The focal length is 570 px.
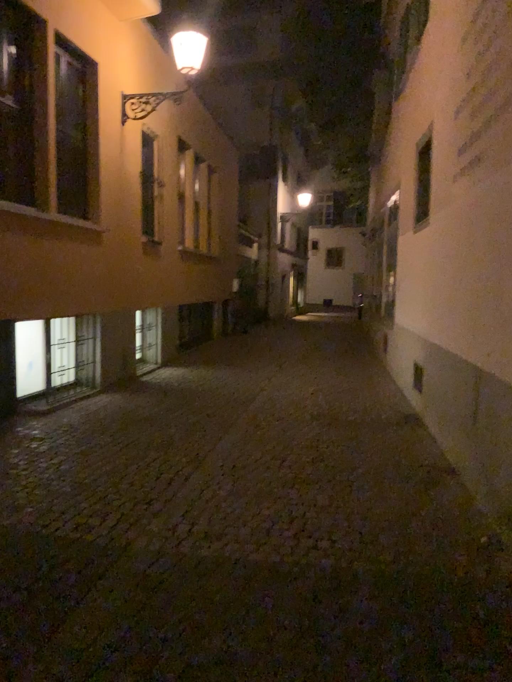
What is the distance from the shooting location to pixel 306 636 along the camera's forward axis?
2.44m

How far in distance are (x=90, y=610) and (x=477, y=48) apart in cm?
425

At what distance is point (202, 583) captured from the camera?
2.89 meters

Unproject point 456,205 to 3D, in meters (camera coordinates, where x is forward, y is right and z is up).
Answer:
(4.43, 1.57, 1.00)

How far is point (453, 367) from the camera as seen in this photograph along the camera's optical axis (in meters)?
4.43

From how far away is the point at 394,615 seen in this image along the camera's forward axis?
2586 mm

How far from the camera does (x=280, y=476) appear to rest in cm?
440

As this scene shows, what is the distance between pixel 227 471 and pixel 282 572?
5.09 feet

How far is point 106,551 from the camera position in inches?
126

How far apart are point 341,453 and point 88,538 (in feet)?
7.85

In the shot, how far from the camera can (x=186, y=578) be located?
9.69 feet

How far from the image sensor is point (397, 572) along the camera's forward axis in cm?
297

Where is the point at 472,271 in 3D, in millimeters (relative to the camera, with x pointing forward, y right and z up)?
(4043, 1547, 441)

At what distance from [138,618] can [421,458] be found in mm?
2947

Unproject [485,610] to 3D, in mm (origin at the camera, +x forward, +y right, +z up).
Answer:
(2600, 1056, -1268)

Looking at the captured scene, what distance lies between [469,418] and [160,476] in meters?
2.33

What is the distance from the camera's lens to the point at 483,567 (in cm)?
295
